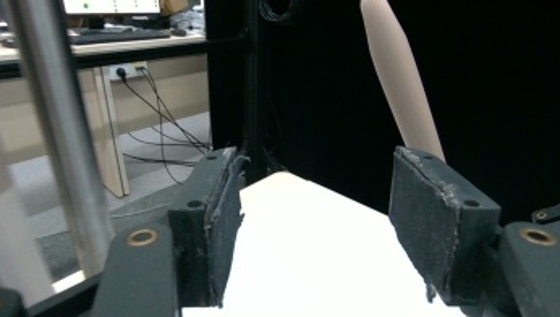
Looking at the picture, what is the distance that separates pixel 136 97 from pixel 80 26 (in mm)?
492

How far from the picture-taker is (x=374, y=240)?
52.2cm

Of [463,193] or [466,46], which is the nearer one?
[463,193]

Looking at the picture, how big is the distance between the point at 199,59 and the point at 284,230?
4.587ft

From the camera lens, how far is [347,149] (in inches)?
53.69

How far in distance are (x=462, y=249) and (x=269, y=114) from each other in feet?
4.881

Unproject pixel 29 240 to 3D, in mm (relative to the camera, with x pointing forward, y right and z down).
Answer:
(120, -84, 28)

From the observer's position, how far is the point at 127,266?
62 mm

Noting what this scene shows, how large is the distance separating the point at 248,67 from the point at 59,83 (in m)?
1.331

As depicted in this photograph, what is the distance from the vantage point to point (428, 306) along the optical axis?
1.362ft

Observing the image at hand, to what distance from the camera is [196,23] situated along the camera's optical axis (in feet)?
6.087

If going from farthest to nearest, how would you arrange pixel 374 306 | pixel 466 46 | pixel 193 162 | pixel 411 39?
pixel 193 162
pixel 411 39
pixel 466 46
pixel 374 306

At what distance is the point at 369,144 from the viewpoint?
129.1 centimetres

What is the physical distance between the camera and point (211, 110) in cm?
154.3

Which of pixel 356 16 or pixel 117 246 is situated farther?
pixel 356 16

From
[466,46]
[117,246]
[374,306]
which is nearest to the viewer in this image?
[117,246]

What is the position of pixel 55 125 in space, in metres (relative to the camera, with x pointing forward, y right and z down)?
(0.140, -0.089, -0.013)

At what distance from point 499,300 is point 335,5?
1.278m

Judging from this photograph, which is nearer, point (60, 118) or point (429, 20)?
point (60, 118)

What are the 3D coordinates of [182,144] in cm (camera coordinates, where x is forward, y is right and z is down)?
(220.3, -61.0, -8.7)

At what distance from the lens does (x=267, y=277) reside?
450 millimetres

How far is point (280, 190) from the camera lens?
0.644 metres

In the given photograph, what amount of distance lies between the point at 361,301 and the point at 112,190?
5.311 feet
